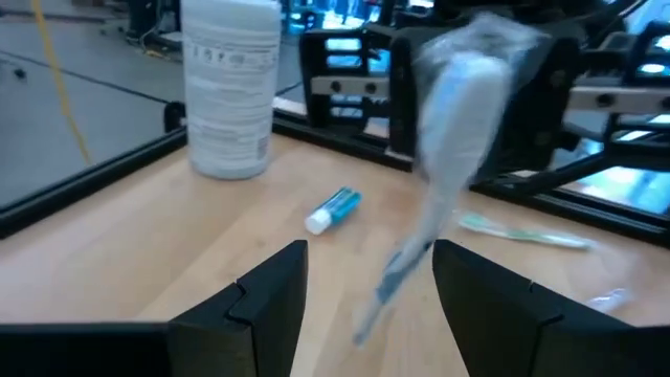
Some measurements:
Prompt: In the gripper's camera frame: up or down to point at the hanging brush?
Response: Up.

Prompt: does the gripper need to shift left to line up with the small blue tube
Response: Yep.

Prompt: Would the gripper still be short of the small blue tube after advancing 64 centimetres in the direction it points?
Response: Nope.

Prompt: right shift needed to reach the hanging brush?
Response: Yep.

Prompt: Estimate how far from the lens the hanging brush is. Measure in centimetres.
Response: 9.5 centimetres.

